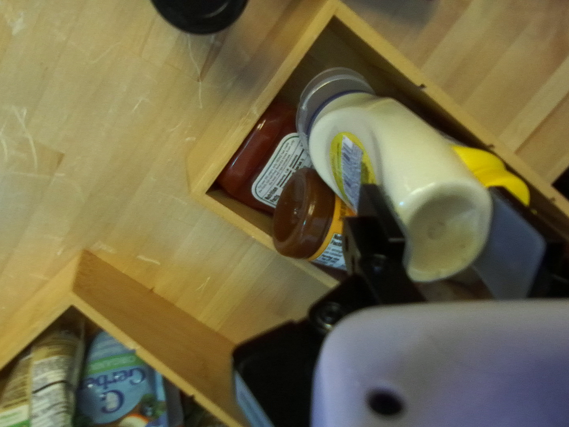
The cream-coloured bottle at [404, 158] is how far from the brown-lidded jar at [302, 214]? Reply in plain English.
Best guess: 8.8 centimetres.
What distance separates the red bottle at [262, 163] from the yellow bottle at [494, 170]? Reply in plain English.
Straight line: 13.4 centimetres.
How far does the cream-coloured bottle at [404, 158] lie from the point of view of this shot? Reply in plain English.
Roughly 16.3 centimetres.
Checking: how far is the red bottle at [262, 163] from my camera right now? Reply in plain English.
Somewhere near 26.9 centimetres.
